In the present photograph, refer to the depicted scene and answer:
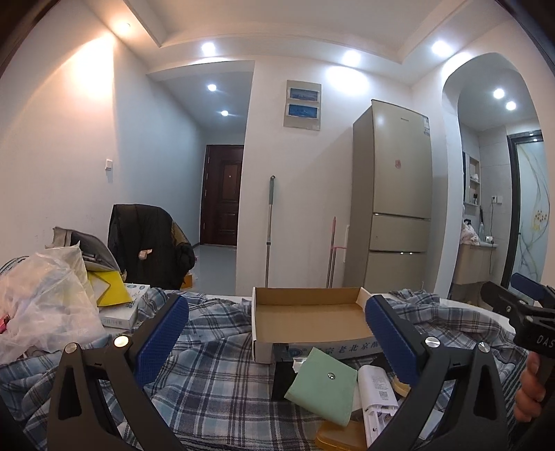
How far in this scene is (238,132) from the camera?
160.31 inches

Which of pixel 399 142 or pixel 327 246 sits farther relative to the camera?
pixel 327 246

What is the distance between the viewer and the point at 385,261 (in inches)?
51.51

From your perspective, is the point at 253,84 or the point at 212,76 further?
the point at 212,76

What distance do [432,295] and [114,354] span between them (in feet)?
1.906

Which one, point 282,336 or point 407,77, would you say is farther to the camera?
point 407,77

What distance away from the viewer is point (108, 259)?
41.5cm

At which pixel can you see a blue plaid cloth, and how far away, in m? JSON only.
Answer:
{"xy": [214, 375], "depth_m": 0.221}

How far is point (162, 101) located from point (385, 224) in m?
2.876

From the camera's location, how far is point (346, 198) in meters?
1.729

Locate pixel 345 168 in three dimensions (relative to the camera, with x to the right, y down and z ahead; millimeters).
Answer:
(584, -566, 1702)

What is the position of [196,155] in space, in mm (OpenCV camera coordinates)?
(-1549, -1503, 3700)

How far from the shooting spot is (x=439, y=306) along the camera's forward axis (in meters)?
0.332

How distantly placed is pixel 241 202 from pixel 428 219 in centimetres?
147.6

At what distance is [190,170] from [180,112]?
3.683ft

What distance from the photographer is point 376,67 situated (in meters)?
1.466

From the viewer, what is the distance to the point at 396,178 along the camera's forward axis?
4.044 feet

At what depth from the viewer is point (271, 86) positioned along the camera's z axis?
1.601 m

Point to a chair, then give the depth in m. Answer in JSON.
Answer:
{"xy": [145, 249], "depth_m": 1.224}
